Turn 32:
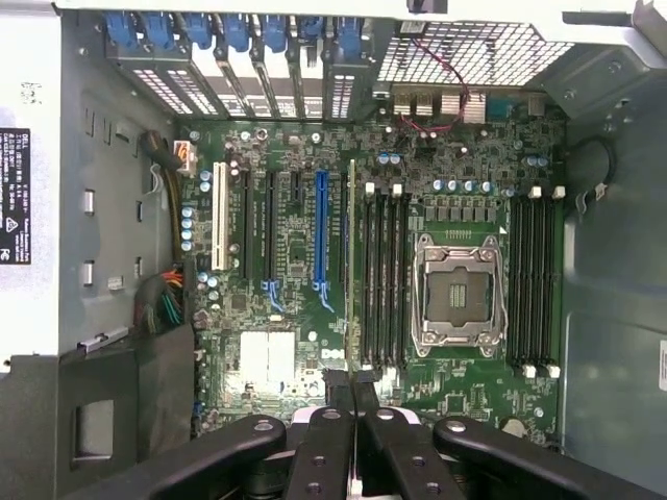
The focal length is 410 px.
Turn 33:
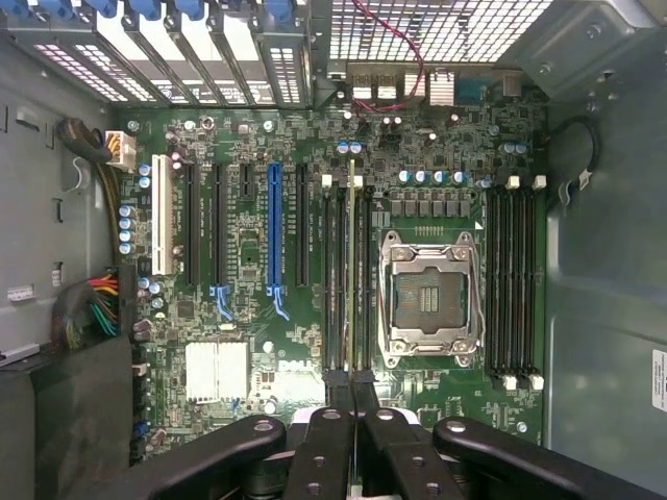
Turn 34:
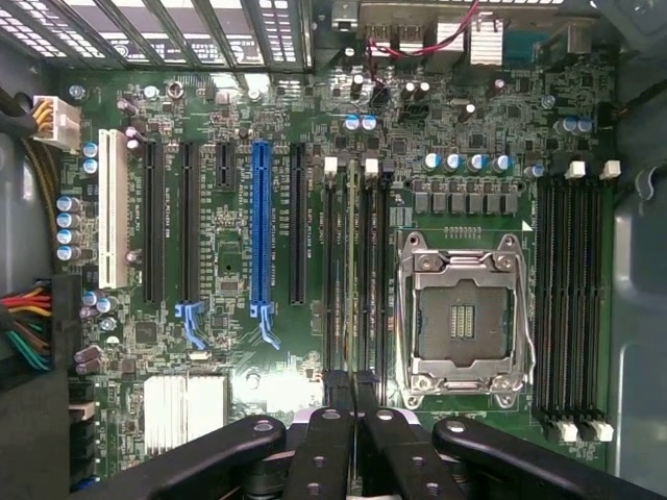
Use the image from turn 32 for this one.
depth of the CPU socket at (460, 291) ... 34cm
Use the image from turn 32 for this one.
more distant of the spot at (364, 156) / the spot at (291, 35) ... the spot at (364, 156)
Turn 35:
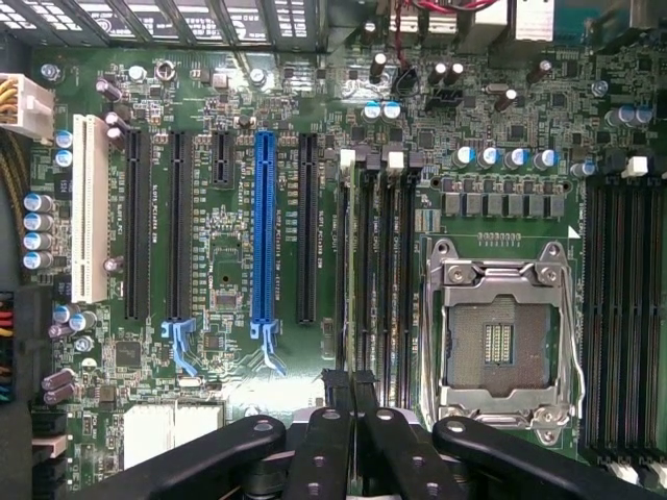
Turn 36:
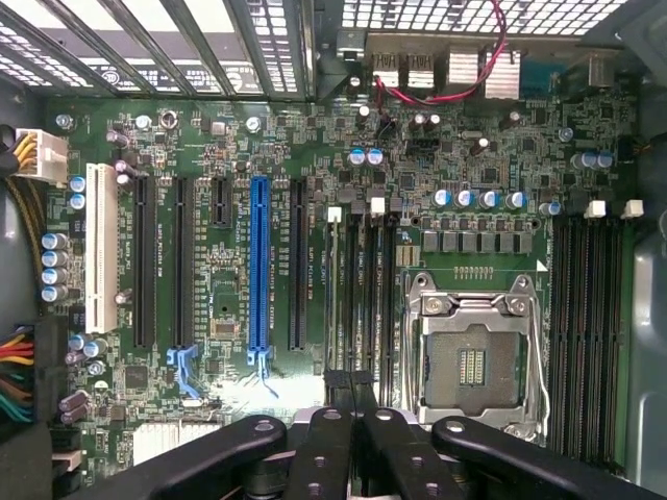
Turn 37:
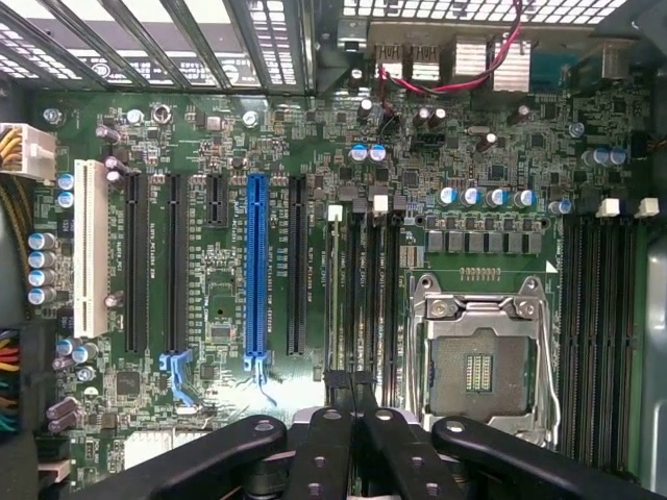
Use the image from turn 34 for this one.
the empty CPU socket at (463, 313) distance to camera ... 24cm
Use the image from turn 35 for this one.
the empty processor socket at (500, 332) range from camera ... 20cm
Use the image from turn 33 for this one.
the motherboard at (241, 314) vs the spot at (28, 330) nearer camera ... the spot at (28, 330)
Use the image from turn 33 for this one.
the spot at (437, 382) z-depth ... 31cm
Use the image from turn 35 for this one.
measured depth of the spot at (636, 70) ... 21cm
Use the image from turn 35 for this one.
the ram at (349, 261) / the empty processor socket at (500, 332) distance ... 8cm
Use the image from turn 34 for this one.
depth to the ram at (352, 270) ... 23cm
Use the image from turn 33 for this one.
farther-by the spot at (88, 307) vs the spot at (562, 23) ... 5cm
